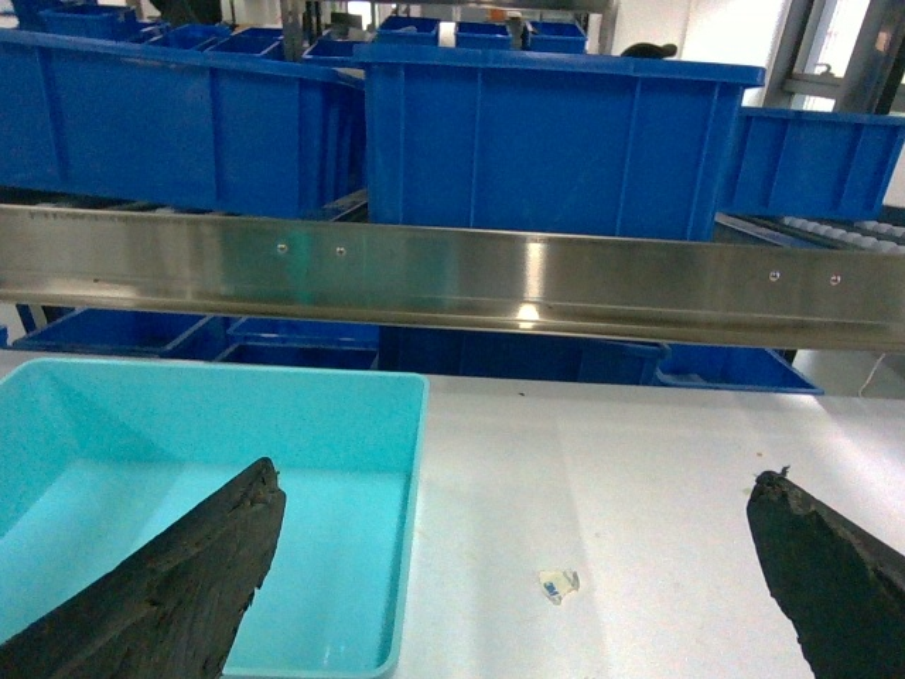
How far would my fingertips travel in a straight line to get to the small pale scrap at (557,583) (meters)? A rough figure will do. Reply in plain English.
The small pale scrap at (557,583) is located 0.33 m from the end effector's fingertips.
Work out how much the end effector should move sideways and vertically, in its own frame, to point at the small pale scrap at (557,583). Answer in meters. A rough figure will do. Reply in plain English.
Aligning the claw with the small pale scrap at (557,583) in the gripper's own frame takes 0.05 m to the right and 0.27 m down.
